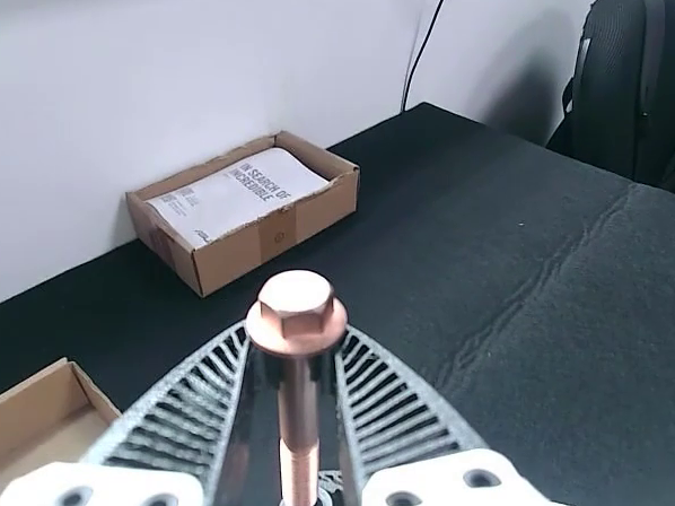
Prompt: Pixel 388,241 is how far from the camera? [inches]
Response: 19.7 inches

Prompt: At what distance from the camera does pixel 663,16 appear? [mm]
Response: 751 millimeters

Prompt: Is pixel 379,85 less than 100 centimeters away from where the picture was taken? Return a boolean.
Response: true

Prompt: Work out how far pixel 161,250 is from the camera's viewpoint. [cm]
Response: 43.4 centimeters

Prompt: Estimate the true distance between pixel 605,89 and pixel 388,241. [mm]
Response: 480 millimeters

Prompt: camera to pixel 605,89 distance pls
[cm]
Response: 75.0 centimeters

